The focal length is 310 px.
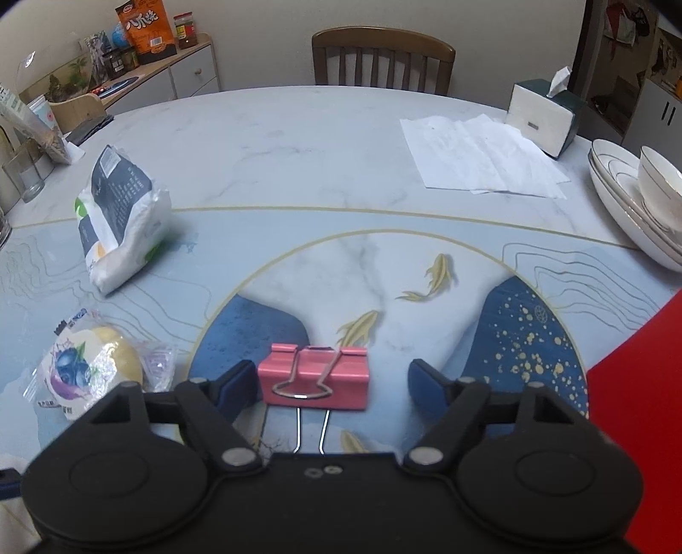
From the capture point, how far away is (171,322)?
18.4 centimetres

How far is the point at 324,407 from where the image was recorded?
151 mm

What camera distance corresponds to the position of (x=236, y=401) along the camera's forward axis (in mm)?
114

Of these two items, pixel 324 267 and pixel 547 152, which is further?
pixel 547 152

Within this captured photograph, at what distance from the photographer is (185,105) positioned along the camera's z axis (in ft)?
1.35

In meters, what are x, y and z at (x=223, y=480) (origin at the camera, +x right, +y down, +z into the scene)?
(-0.021, 0.036, 0.050)

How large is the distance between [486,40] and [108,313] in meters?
1.20

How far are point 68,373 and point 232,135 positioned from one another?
0.31 meters

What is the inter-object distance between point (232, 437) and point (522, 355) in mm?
173

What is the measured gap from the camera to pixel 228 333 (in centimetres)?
18.0

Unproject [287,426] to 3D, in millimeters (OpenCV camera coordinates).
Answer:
(-23, 68, 148)

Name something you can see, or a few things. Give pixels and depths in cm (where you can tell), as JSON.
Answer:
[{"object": "tissue box", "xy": [544, 115], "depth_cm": 28.2}, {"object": "wooden chair", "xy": [383, 38], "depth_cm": 75.0}, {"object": "red sheet", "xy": [640, 405]}, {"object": "bowl", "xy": [640, 200]}, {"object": "pink binder clip", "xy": [314, 376], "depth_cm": 13.9}]

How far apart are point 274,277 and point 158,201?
0.321 ft

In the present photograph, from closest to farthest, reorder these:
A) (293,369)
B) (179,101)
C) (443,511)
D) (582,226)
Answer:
(443,511) → (293,369) → (582,226) → (179,101)

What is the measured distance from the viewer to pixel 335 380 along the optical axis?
13.9 centimetres

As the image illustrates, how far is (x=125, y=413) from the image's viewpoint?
7.0 cm

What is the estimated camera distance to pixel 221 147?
0.31 m

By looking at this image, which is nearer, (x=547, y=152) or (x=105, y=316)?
(x=105, y=316)
